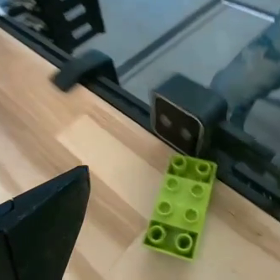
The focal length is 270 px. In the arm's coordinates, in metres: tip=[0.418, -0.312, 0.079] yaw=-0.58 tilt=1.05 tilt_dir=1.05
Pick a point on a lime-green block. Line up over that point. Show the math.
Lime-green block: pixel (180, 204)
Going straight down, the gripper lands at: (194, 229)
Gap right in the picture ~ -0.006 m
Gap up in the picture ~ 0.015 m
Picture right, in the arm's axes = (cos(yaw), sin(yaw)) = (cos(-0.58), sin(-0.58)) = (0.836, -0.548)
Picture up, in the arm's axes = (-sin(yaw), cos(yaw)) = (0.548, 0.836)
Move = gap right * picture right + gap up * picture up = -0.006 * (0.836, -0.548) + 0.015 * (0.548, 0.836) = (0.003, 0.016) m
New position = tip + move = (0.418, -0.312) + (0.003, 0.016) = (0.421, -0.296) m
Length of the move = sqrt(0.003**2 + 0.016**2) = 0.016 m
Lined up before the move (within 0.02 m)? 0.016 < 0.02, so yes
